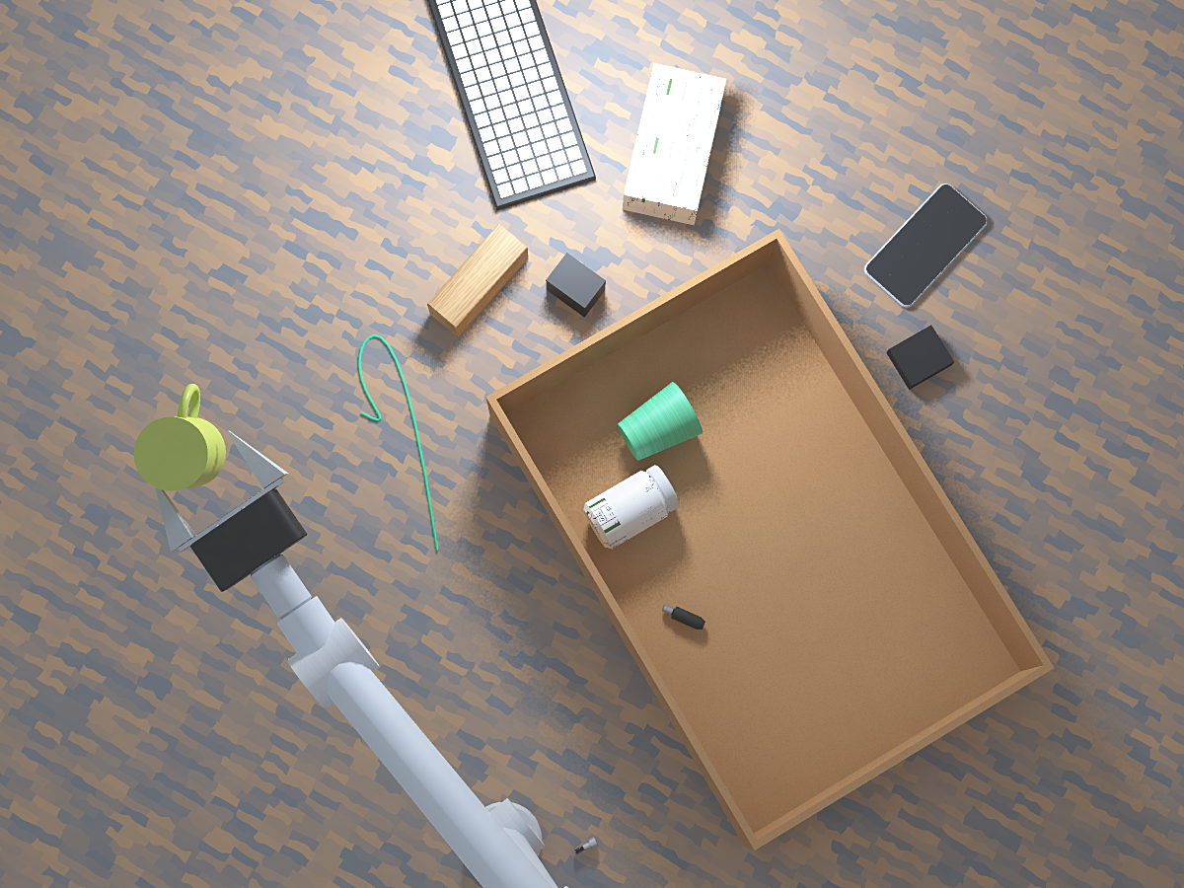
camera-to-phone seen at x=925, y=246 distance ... 245 cm.
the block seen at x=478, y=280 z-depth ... 239 cm.
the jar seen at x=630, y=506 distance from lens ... 233 cm.
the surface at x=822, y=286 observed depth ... 245 cm.
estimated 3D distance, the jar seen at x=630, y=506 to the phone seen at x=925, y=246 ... 50 cm.
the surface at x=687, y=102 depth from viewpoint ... 242 cm.
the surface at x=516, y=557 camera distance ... 239 cm.
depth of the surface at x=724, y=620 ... 237 cm.
